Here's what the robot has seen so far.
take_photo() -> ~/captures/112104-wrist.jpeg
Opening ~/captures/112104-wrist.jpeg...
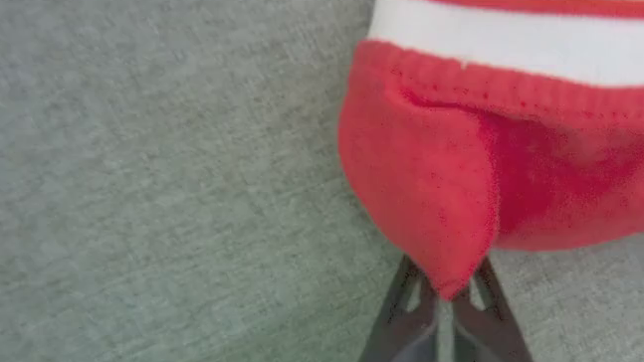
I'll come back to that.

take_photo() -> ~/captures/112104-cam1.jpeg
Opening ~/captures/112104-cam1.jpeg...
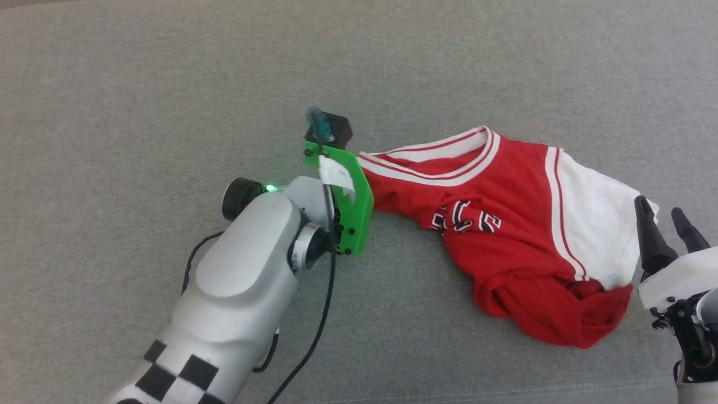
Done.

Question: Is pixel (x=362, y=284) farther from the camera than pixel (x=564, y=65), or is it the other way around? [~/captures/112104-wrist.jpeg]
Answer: pixel (x=362, y=284)

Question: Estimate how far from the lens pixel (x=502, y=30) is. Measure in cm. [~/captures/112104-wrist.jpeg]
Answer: 8.7 cm

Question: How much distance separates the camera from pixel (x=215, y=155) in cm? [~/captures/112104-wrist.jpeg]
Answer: 10.4 cm

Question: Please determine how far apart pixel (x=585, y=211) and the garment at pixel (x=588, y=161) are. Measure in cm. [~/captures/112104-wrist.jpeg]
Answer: 1.1 cm

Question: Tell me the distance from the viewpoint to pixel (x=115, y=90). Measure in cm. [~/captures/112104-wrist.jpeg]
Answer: 10.5 cm

